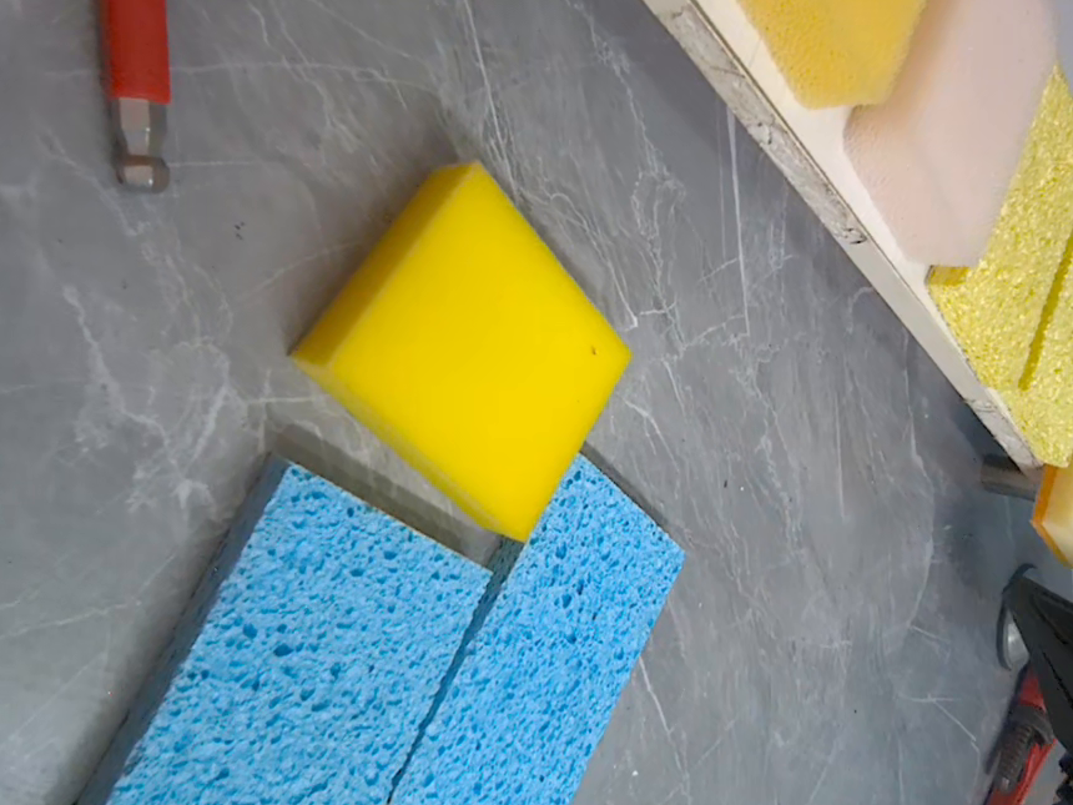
**Measure the width of the yellow foam sponge seen at [467, 348] from the image.
A. 33.5 cm
B. 4.3 cm
C. 8.5 cm
D. 16.9 cm**
C. 8.5 cm

**I'm trying to tell which is farther from the camera, the bright yellow sponge seen at [1057, 386] or the yellow foam sponge seen at [467, 348].
A. the yellow foam sponge
B. the bright yellow sponge**
B. the bright yellow sponge

